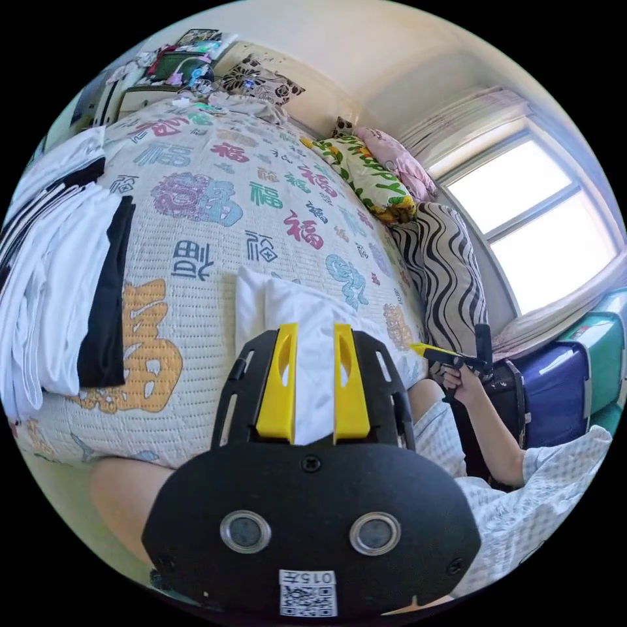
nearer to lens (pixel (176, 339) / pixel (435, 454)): pixel (176, 339)
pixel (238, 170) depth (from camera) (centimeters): 33.2
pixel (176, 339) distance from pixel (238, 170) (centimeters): 42.3
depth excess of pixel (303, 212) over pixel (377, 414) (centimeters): 35.2
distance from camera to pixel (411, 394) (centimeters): 46.5
